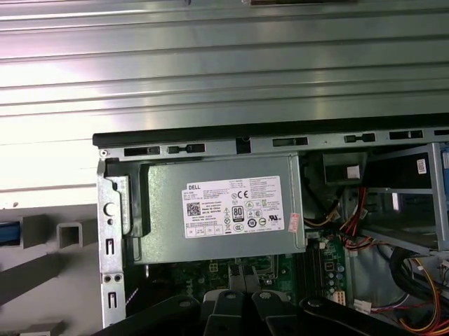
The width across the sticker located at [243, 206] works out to 4.2 cm.
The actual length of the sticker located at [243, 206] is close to 7.7 cm.
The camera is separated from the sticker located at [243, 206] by 21.6 cm.
